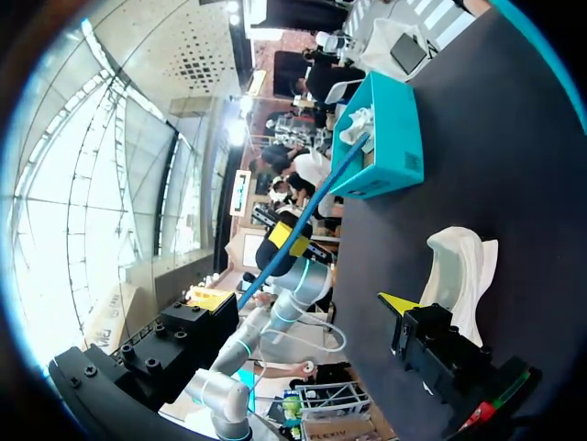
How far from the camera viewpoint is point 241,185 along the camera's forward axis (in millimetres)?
6606

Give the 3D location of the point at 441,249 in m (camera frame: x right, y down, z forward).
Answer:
(0.185, 0.032, 0.217)

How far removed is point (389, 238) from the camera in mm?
526

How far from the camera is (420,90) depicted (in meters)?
0.361

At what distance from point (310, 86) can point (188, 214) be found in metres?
6.076

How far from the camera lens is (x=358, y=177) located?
17.95 inches

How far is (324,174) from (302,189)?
2.187 feet

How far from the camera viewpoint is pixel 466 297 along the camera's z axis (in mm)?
170

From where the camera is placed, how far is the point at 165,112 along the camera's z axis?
4003 millimetres

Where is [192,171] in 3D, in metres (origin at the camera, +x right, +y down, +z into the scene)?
(-3.983, -1.897, 5.660)

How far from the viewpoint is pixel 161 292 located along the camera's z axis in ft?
13.951

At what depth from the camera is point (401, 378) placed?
12.75 inches

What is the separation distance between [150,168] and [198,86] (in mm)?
2974

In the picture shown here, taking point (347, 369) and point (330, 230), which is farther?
point (330, 230)

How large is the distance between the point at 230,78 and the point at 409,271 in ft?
22.883

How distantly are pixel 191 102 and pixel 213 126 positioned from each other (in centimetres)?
123.4

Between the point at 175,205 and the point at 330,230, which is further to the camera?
the point at 175,205

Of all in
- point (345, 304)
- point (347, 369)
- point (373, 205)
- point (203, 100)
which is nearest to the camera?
point (373, 205)

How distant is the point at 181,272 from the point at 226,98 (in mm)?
5915

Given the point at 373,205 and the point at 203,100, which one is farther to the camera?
the point at 203,100

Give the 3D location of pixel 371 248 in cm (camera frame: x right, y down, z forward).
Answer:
(21.8, 7.5, 62.3)

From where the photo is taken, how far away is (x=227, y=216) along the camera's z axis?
22.855ft

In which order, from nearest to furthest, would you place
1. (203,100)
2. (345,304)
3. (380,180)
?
(380,180), (345,304), (203,100)
